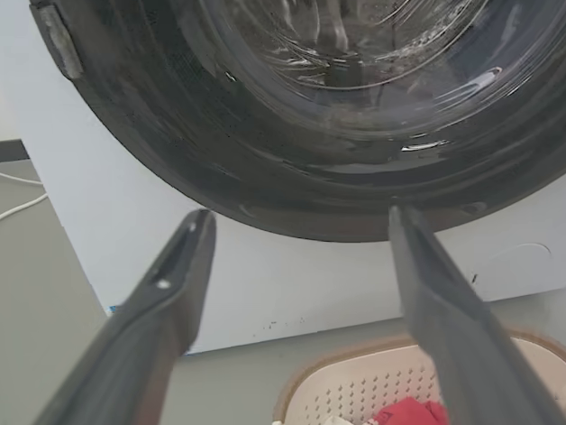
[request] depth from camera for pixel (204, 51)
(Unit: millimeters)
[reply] 333 millimeters
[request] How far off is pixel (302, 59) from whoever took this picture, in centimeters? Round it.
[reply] 39 centimeters
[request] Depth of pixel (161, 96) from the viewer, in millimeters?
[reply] 330 millimeters
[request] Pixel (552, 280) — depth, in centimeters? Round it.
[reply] 60 centimeters
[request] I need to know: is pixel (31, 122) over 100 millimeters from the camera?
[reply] Yes
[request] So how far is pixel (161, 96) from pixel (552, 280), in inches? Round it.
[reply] 23 inches
